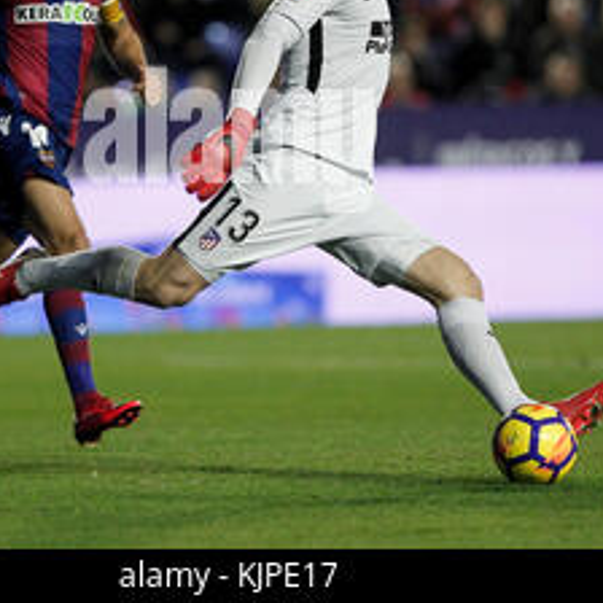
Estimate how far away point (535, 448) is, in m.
8.633
